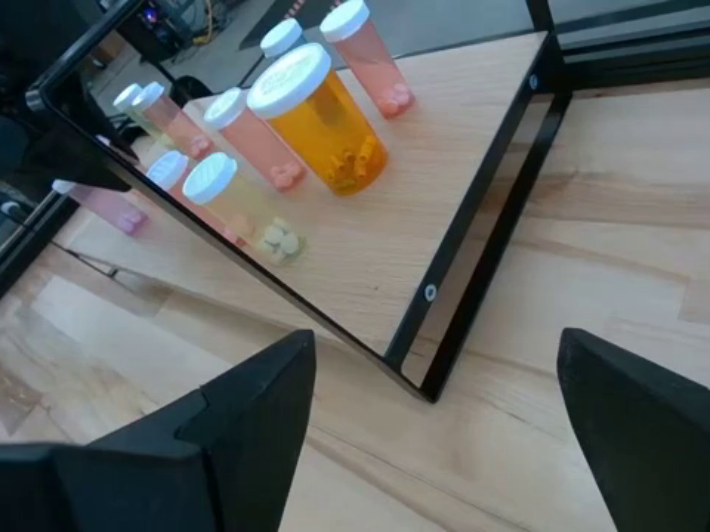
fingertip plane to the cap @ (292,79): 0.115 meters
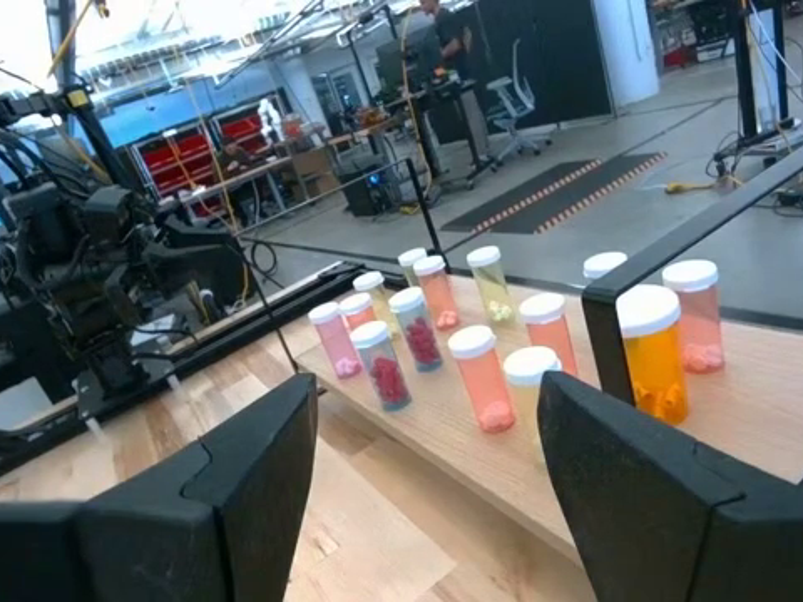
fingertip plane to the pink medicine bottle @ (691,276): 0.160 meters
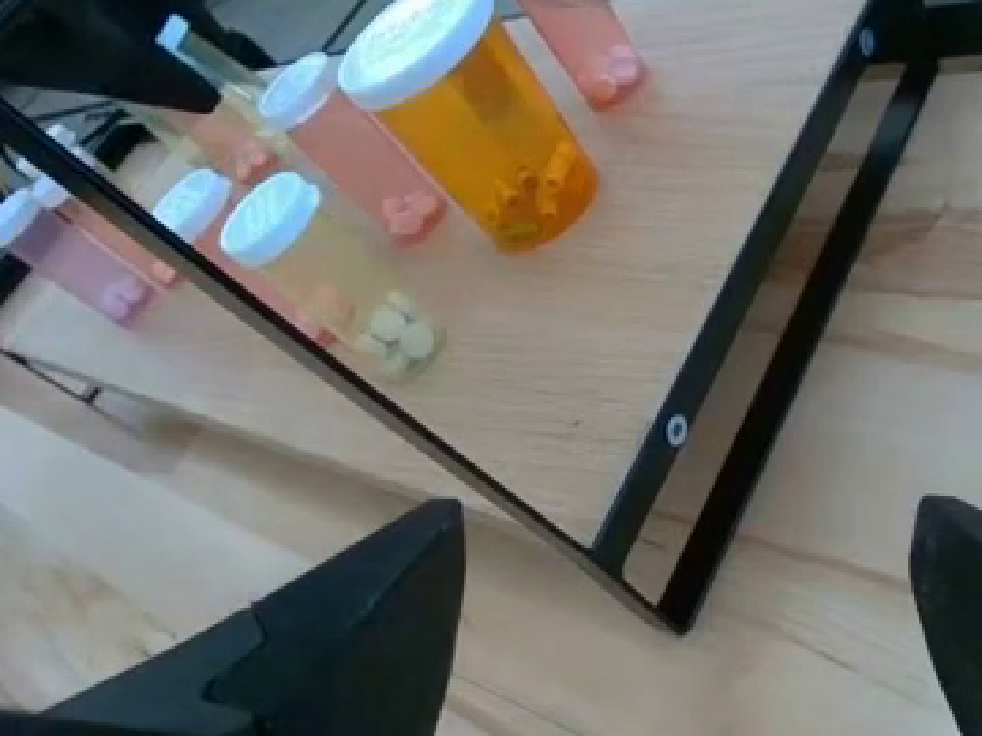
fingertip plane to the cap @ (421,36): 0.115 meters
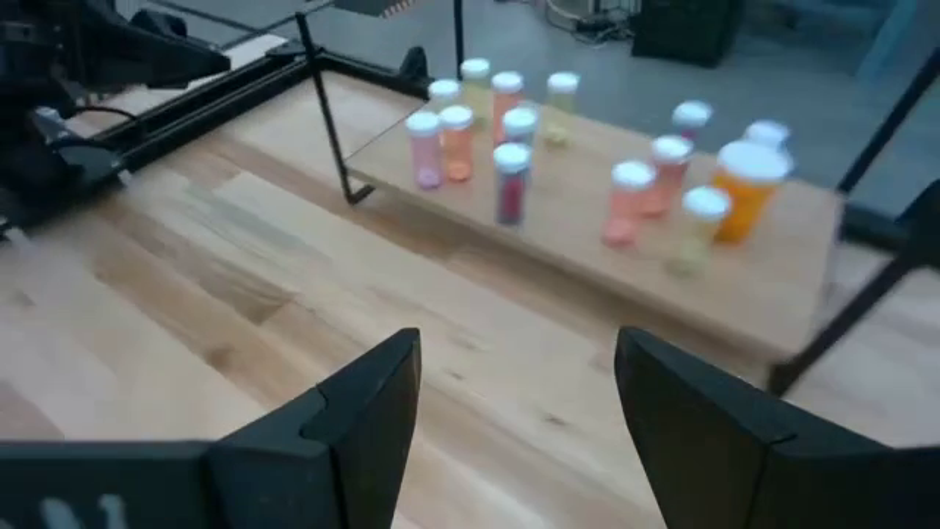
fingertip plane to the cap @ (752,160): 0.252 meters
